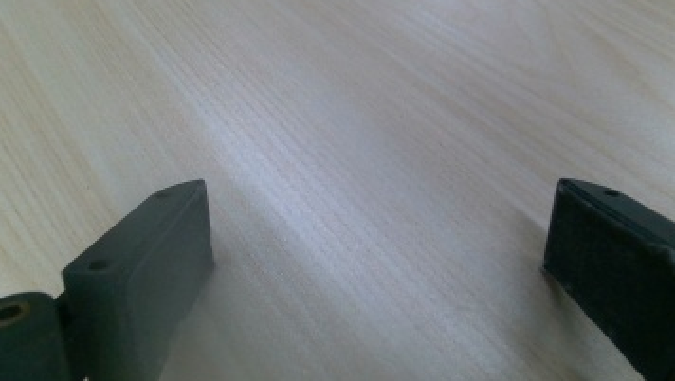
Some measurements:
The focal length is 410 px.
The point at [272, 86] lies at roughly 5.1 inches from the camera.
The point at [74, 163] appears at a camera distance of 4.6 inches.
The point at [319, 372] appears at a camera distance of 3.6 inches.
